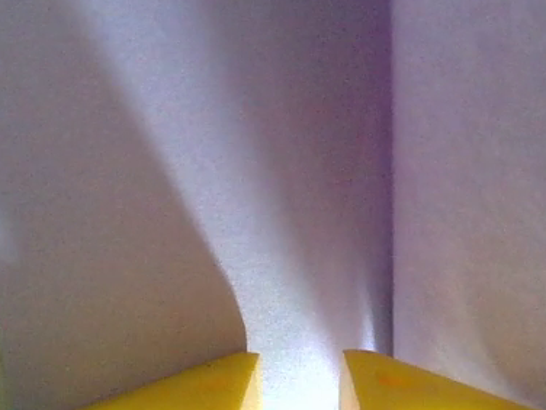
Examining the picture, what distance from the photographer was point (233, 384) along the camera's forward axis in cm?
7.9

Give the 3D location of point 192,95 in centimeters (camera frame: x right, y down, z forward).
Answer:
(-0.9, -1.2, 6.3)

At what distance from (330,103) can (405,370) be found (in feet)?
0.128

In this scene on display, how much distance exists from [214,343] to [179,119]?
0.035m

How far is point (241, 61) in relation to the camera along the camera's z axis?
0.065 m

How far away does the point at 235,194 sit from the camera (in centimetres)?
7.3

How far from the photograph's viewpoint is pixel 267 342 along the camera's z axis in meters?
0.091

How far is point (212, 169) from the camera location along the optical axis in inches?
2.72

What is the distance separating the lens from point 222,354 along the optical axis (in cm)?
8.6

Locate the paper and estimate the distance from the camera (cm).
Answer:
(185, 80), 6.2 cm

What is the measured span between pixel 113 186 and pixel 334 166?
3.3cm

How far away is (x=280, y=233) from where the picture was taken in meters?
0.082

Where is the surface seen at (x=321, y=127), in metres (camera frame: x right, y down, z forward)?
(0.007, -0.011, 0.077)

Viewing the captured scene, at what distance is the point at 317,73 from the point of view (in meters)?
0.073

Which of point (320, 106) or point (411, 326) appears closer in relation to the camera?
point (320, 106)

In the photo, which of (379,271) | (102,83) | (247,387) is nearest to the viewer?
(102,83)

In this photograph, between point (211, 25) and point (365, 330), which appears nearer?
point (211, 25)
